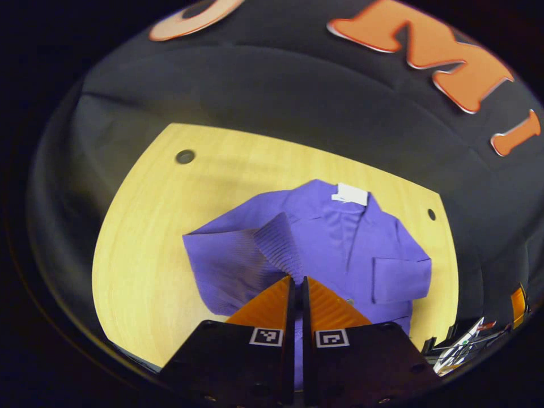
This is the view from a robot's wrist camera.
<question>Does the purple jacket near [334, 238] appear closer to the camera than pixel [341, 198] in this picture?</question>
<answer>Yes</answer>
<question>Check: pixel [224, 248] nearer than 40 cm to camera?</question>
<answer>Yes</answer>
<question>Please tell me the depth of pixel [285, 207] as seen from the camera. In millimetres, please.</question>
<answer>~402 mm</answer>
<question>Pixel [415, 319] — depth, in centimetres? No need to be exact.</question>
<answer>~26 cm</answer>
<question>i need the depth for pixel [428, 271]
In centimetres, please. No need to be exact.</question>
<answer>~32 cm</answer>
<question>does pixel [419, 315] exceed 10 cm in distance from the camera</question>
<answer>Yes</answer>
